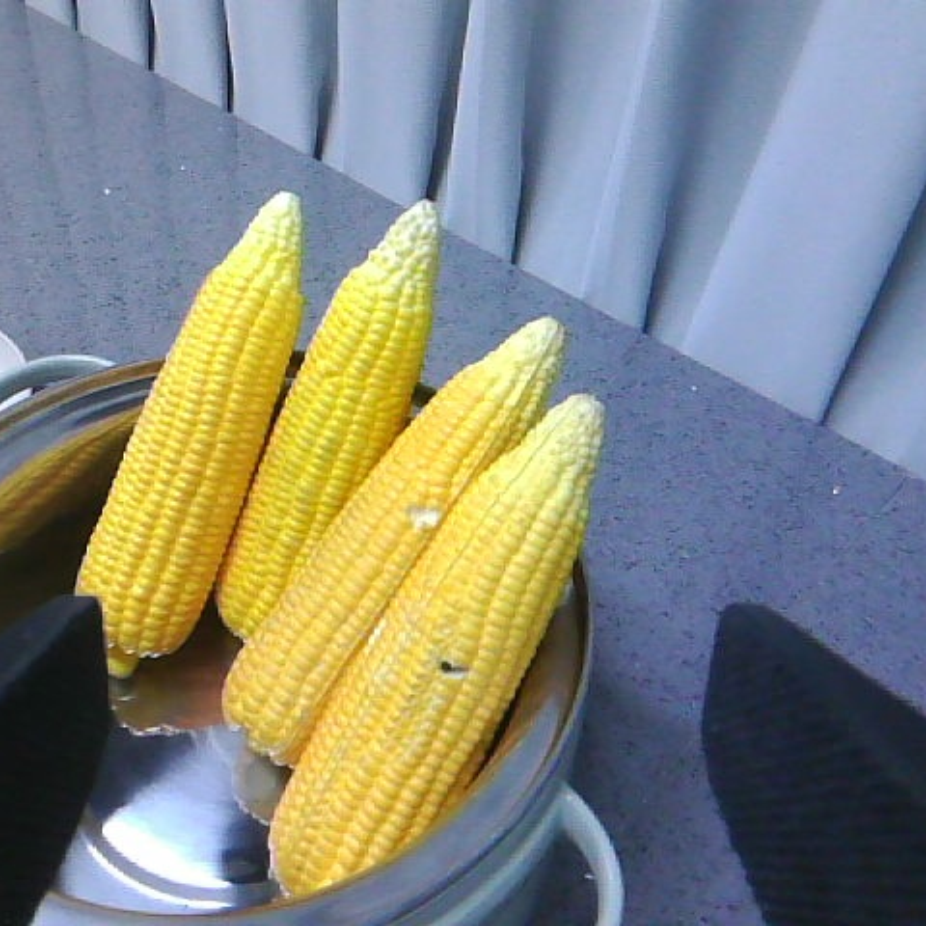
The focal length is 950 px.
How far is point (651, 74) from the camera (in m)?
0.561
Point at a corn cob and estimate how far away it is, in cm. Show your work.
Position in the image: (350, 396)
Edges: (243, 635), (435, 211)
Size in pixels = √((435 - 243)² + (635 - 211)²) = 465 px
Actual size ≈ 17.6 cm
Distance = focal length · actual size / size in pixels = 950 · 17.6 / 465 = 36.0 cm
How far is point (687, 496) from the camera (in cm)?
54.8
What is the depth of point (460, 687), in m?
0.286
